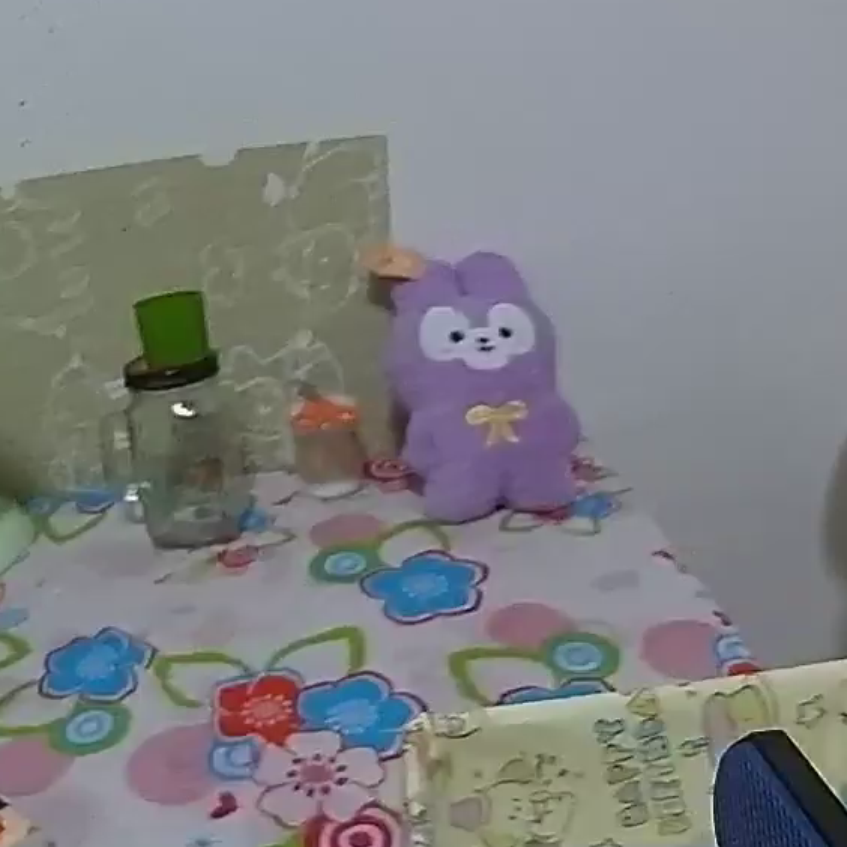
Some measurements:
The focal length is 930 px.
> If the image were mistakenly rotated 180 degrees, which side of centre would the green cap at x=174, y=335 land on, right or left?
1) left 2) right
2
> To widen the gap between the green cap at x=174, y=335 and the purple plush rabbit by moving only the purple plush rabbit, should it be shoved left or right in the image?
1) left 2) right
2
